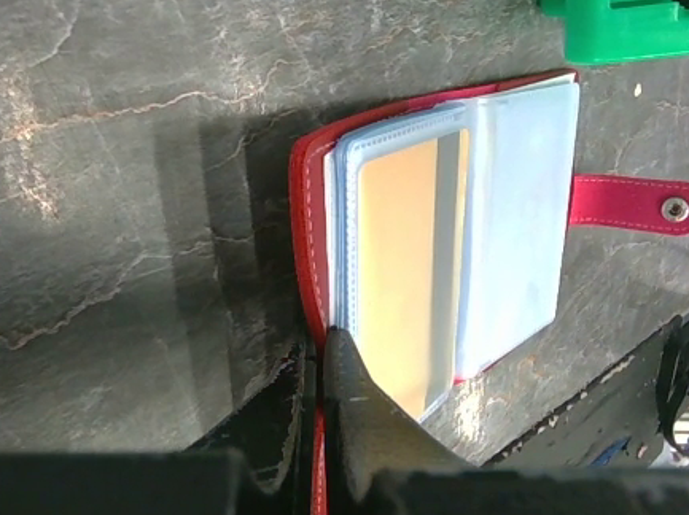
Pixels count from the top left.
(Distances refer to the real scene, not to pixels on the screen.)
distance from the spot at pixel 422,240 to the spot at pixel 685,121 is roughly 24 cm
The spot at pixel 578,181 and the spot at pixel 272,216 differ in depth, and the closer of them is the spot at pixel 272,216.
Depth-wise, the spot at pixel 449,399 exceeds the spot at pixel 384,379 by 6 cm.
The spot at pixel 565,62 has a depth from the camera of 23 cm.
